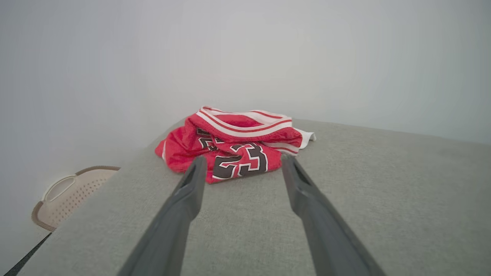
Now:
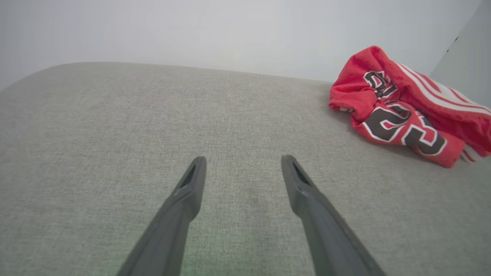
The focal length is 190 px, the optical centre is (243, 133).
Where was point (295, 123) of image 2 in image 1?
[391, 171]
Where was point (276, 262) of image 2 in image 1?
[392, 265]
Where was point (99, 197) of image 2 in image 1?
[267, 206]
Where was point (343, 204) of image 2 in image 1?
[439, 236]
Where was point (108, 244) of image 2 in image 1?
[282, 234]
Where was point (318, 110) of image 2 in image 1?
[409, 162]
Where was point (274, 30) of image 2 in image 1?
[357, 88]
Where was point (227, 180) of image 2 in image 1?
[347, 207]
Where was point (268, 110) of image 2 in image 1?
[366, 159]
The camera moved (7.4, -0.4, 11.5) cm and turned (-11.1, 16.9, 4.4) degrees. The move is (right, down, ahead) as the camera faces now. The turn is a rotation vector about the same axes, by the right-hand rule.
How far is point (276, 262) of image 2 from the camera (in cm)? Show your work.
Match in image 1: (392, 265)
Lens distortion: too large to triangulate
Estimated depth ≈ 12.7 cm
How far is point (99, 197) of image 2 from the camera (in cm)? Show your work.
Match in image 1: (267, 206)
Lens distortion: small
Corrected for the turn = (267, 206) rotated by (11.1, -16.9, -4.4) degrees = (215, 166)
Shift in x = 215 - 99 = 116 px
Pixels from centre = 215 - 243 = -28 px
Depth = (focal length * move right - pixels from centre * move ahead) / shift = (190 * 7.4 - (-28) * 11.5) / 116 = (1406 - (-322)) / 116 = 1728 / 116 = 14.9 cm
